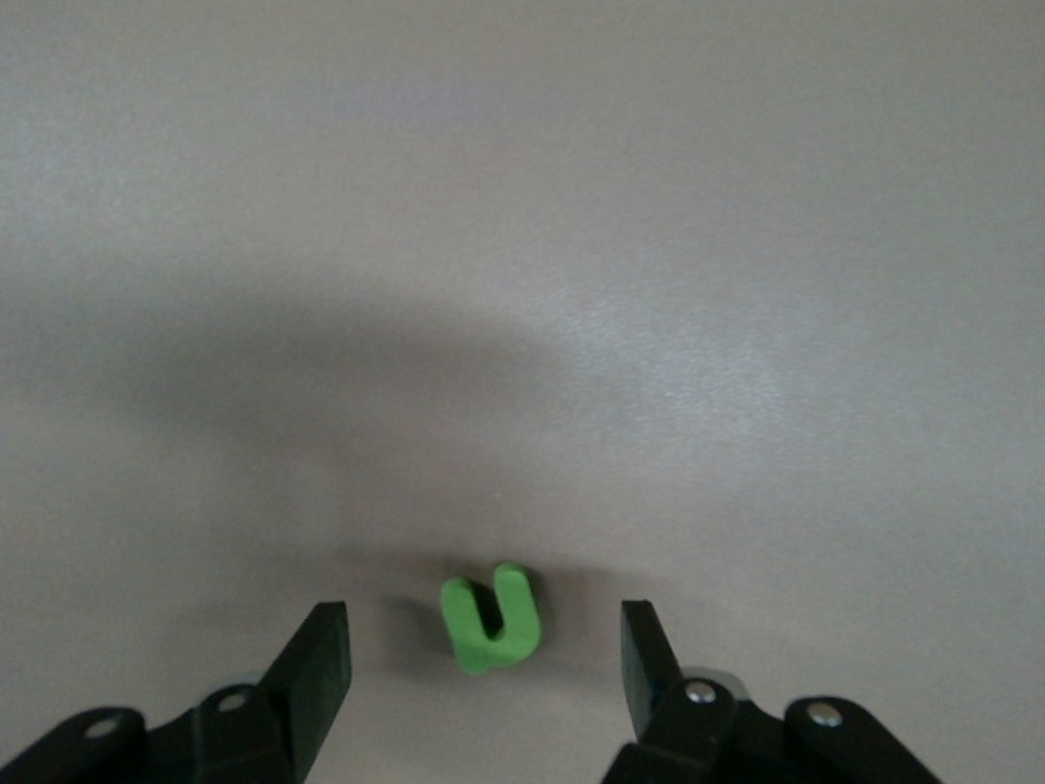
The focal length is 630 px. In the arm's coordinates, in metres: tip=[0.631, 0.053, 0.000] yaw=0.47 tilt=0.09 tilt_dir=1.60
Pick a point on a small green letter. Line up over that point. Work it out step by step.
Small green letter: pixel (490, 619)
Where the gripper would land: (484, 624)
Offset right in the image ≈ 0.002 m
Offset up in the image ≈ -0.001 m
Image right, in the arm's axes = (cos(yaw), sin(yaw)) = (cos(0.47), sin(0.47)) = (0.892, 0.453)
Image up, in the arm's axes = (-sin(yaw), cos(yaw)) = (-0.453, 0.892)
Move = offset right × image right + offset up × image up = 0.002 × (0.892, 0.453) + (-0.001) × (-0.453, 0.892) = (0.002, 0.000) m
New position = tip + move = (0.631, 0.053) + (0.002, 0.000) = (0.633, 0.053) m
Distance to move = √(0.002² + 0.000²) = 0.002 m
Lined up before moving (within 0.02 m)? 0.002 < 0.02, so yes
